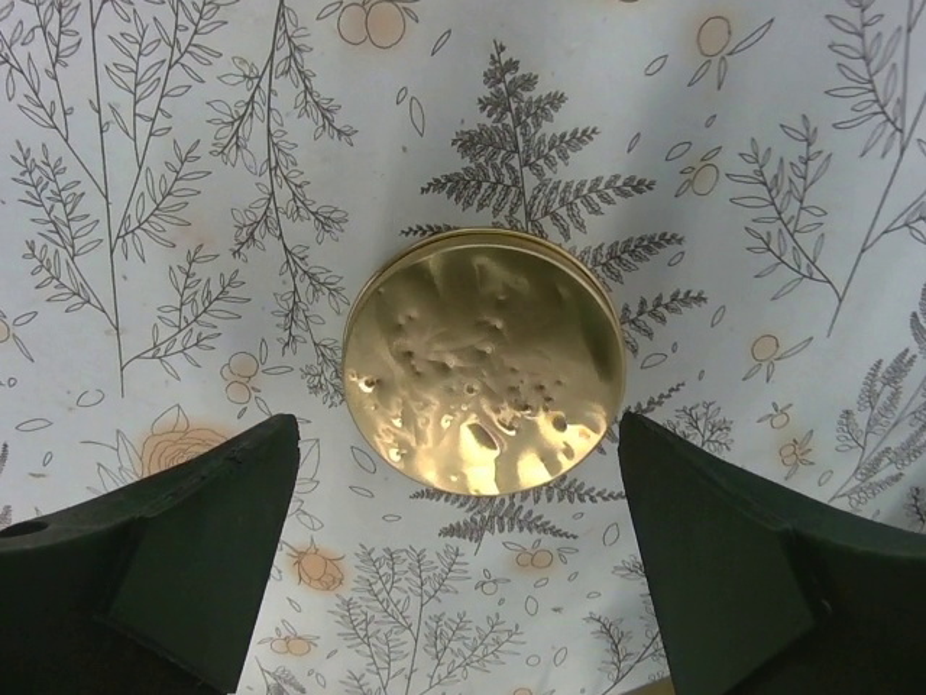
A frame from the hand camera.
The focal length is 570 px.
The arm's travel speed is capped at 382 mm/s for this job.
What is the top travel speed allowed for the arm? 382 mm/s
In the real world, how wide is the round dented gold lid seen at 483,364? approx. 8.0 centimetres
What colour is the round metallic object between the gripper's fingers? Shiny gold
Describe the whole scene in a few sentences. A shiny, round gold object with a dented top rests on a pale surface printed with ferns, leafy stems, berries and flowers. Two dark gripper fingers reach in from the lower left and lower right, one on each side of it.
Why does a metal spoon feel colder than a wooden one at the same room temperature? Metal conducts heat away from your hand faster than wood does.
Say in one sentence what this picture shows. A dented, round gold lid-like object lies on a plant-patterned surface between two dark gripper fingers.
